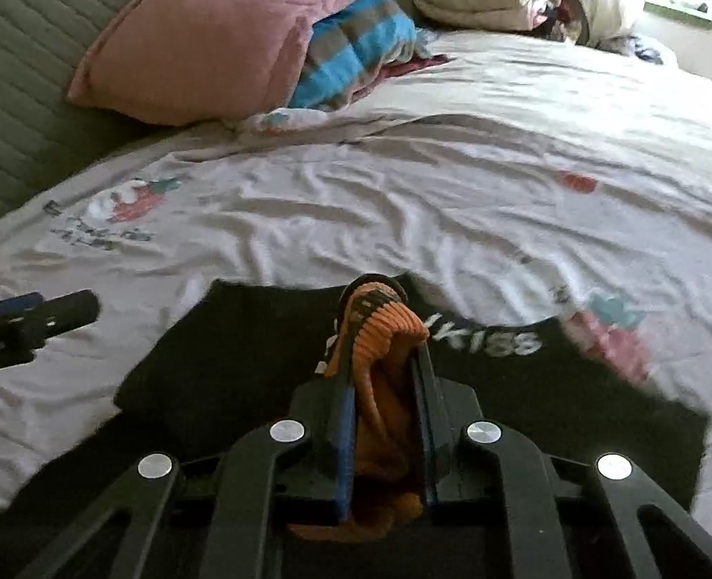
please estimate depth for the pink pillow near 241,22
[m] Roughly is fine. Maybe 0.58 metres.
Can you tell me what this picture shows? A gripper is holding a piece of knitted fabric above a dark garment spread out on a bed.
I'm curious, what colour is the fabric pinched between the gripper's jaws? Mostly orange
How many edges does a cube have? A cube has twelve edges.
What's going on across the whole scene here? A gripper with dark jaws is pinching some ribbed fabric over a dark piece of clothing with pale lettering. The clothing lies on a wrinkled, floral-patterned sheet. Further back there are a pillow, some striped fabric and other bedding.
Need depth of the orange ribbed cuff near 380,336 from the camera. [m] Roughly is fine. Maybe 0.11 metres.
